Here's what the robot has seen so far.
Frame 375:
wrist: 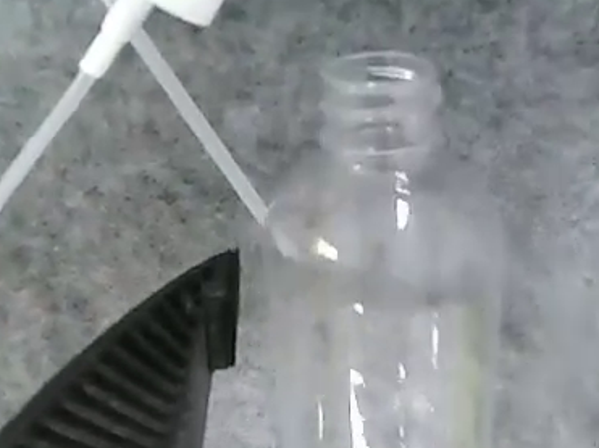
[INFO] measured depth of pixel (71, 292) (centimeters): 16.2
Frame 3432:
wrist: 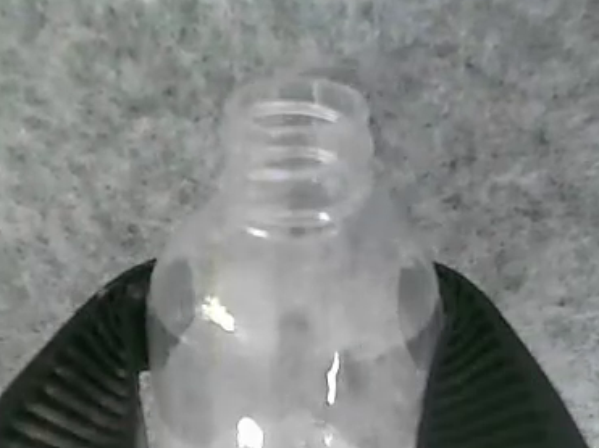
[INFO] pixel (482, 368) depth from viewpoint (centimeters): 10.2
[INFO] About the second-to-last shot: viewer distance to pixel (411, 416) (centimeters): 16.5
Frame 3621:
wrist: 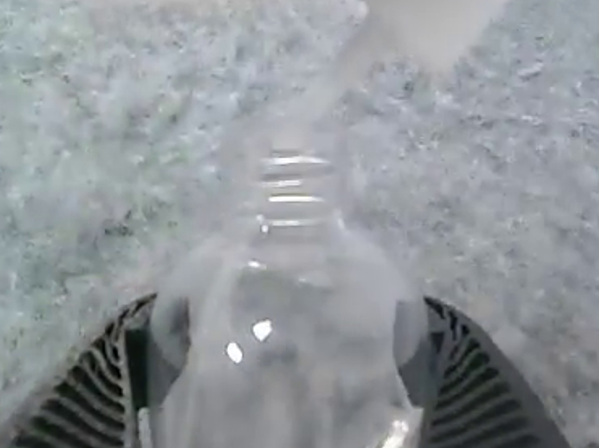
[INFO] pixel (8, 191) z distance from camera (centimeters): 25.2
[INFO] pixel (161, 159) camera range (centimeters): 27.0
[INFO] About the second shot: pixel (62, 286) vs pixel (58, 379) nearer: pixel (58, 379)
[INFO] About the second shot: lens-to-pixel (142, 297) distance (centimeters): 11.7
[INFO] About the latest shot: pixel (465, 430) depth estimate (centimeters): 9.4
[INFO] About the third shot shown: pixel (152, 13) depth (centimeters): 31.5
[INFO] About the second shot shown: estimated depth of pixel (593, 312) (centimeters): 13.4
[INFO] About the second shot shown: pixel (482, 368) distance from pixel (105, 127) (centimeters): 7.2
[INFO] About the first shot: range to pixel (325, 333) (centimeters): 16.1
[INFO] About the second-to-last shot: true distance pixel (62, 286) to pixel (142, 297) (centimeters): 3.2
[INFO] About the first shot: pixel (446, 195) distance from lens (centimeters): 14.8
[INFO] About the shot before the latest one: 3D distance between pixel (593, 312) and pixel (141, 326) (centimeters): 8.1
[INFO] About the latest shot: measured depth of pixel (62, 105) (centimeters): 27.8
